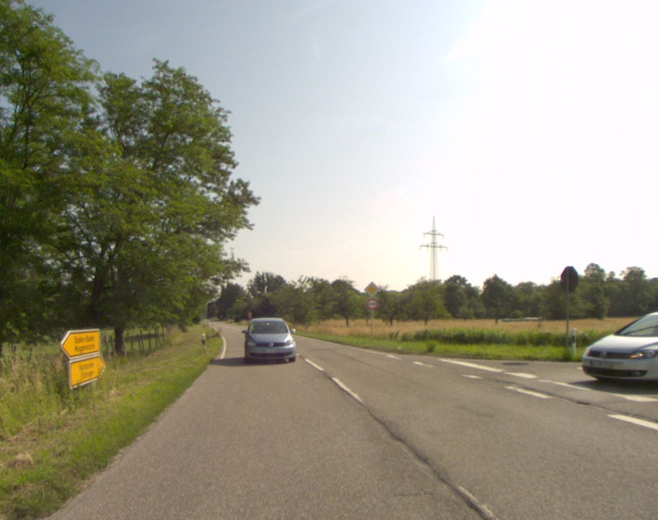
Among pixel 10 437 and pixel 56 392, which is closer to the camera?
pixel 10 437

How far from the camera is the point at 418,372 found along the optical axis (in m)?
14.1

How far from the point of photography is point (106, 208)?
2191cm

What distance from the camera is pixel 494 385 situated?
1143 cm

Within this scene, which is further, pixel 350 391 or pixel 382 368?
pixel 382 368

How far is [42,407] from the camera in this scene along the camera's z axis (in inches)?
289

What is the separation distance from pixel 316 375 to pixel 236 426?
6452 mm

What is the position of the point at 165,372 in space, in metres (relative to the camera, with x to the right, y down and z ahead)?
(-5.26, 3.55, 14.91)

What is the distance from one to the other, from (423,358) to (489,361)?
2.26 meters

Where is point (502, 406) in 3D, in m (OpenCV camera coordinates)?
(2.97, 2.58, 8.80)

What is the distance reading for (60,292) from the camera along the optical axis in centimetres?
2393

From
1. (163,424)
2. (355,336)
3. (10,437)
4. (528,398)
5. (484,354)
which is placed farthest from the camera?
(355,336)

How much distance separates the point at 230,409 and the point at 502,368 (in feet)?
31.8

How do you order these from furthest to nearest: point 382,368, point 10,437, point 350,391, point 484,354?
point 484,354 > point 382,368 > point 350,391 > point 10,437

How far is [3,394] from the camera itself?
6968 millimetres

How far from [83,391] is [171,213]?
14868 mm

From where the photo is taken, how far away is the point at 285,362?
17971 mm

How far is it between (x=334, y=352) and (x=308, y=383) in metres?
9.93

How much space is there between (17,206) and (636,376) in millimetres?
27926

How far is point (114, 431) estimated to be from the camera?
21.6 feet

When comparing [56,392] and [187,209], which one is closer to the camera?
[56,392]

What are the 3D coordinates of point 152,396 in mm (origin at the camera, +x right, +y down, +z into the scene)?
(-3811, 2879, 9895)

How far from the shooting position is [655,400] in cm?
952
